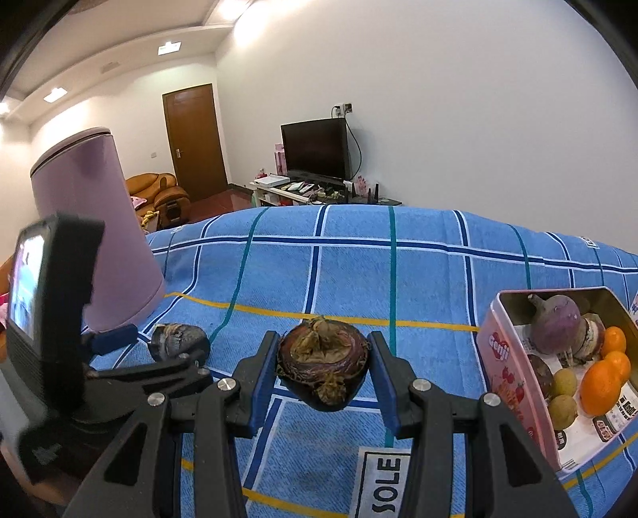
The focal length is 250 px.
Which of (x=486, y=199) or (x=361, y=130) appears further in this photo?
(x=361, y=130)

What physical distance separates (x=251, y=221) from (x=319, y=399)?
238 millimetres

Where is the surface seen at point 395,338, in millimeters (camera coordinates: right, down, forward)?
(60, 52, 192)

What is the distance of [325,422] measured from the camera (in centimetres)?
13.8

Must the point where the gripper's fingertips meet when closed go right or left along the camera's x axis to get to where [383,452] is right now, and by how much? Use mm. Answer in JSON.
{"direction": "right", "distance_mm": 36}

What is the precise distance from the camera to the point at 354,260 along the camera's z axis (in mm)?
238

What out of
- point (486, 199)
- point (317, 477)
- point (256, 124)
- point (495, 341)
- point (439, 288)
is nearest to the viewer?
point (317, 477)

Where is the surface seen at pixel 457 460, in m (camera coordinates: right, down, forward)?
(0.084, 0.115, 0.101)

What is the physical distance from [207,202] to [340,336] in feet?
13.696

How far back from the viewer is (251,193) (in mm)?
3382

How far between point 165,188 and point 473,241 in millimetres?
3711

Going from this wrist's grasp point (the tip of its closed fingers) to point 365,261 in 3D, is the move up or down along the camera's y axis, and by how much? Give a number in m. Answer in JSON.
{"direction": "up", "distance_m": 0.049}

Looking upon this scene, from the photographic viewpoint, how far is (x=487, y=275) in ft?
0.674

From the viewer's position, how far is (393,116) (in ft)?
3.878

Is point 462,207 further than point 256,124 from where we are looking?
No

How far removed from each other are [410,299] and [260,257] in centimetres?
15.8

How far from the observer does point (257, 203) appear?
237.5 centimetres

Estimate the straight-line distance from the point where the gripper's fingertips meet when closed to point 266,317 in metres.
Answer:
0.107

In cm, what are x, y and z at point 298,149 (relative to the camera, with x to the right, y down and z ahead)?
(-19.0, -102.2, 181.0)

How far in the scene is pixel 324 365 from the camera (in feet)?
0.314

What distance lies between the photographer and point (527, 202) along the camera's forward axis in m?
0.798

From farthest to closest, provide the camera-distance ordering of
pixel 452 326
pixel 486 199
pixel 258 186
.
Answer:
pixel 258 186 → pixel 486 199 → pixel 452 326

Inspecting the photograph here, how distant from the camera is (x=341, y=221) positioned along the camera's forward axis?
0.258 metres

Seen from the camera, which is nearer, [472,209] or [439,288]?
[439,288]

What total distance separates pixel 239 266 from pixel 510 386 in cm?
27.1

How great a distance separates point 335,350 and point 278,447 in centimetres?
8.6

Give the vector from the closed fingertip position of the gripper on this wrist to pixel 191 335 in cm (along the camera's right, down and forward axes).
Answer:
(-10.3, 1.1, 3.9)
